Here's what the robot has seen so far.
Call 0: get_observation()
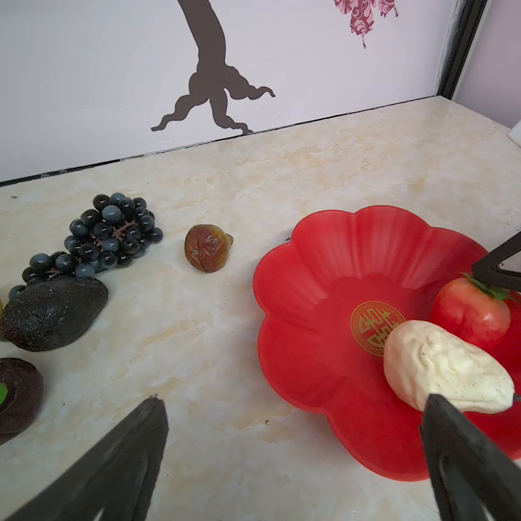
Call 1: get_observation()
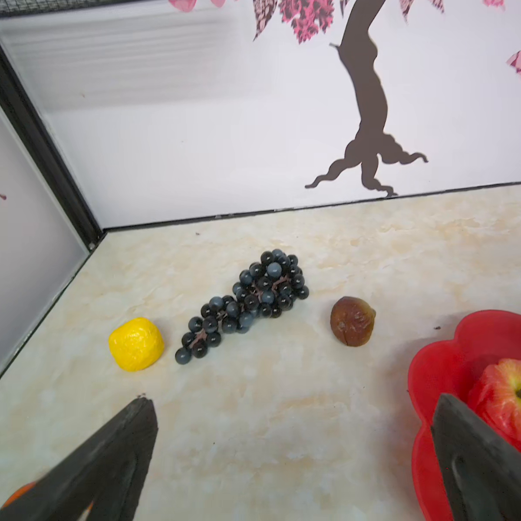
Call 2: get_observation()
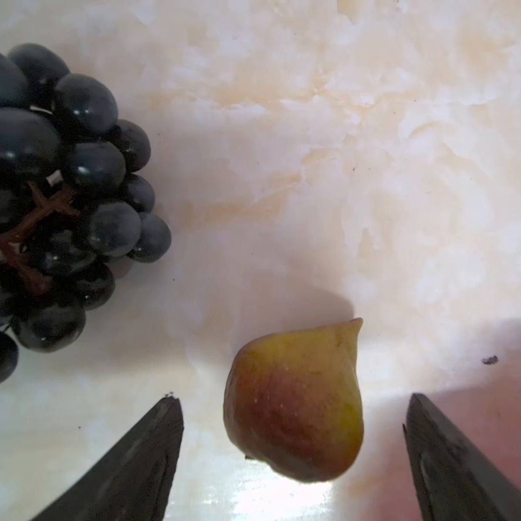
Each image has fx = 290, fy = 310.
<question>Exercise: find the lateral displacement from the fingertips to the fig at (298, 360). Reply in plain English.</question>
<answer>The arm's lateral step to align the jaws with the fig at (298, 360) is 0.1 in to the right.</answer>
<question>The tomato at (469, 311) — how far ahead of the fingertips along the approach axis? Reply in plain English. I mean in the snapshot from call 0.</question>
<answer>The tomato at (469, 311) lies ahead of the gripper tips, along the gripper axis, by 5.5 in.</answer>
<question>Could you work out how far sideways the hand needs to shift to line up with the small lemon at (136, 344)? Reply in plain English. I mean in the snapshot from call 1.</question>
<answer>Measured left/right from the fingertips, the small lemon at (136, 344) sits 6.5 in to the left.</answer>
